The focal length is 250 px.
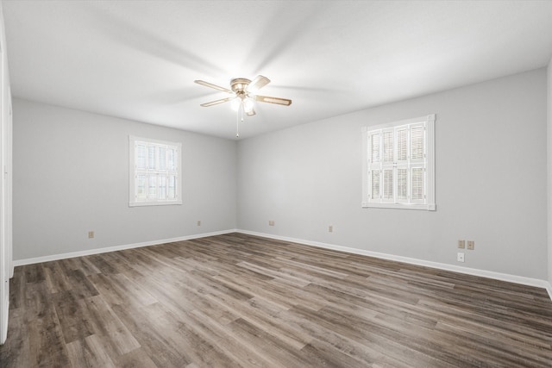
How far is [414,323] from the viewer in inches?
86.4

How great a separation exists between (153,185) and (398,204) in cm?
496

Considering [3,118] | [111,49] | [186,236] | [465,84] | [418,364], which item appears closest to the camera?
[418,364]

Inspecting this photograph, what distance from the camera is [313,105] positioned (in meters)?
4.30

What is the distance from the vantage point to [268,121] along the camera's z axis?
5324 millimetres

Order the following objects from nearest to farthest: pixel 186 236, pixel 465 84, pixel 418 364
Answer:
pixel 418 364 < pixel 465 84 < pixel 186 236

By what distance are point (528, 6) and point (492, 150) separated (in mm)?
1851

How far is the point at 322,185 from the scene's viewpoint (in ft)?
16.9

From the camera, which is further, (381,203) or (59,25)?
(381,203)

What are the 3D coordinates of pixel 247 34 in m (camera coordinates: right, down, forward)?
(-0.27, -1.40, 2.33)

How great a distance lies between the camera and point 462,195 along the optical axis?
3516 millimetres

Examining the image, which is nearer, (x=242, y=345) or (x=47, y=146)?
(x=242, y=345)

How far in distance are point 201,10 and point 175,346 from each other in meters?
2.65

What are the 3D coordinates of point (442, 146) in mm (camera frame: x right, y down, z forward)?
(2464, -563, 3688)

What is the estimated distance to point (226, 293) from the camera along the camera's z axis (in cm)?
285

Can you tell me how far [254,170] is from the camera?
21.9 ft

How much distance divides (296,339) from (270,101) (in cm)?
253

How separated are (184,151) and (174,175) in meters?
0.63

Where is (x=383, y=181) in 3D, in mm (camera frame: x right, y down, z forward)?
(1857, -45, 4297)

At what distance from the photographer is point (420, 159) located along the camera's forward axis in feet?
12.8

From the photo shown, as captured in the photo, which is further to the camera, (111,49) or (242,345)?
(111,49)

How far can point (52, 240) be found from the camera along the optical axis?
164 inches

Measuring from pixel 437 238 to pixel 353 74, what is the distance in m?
2.68
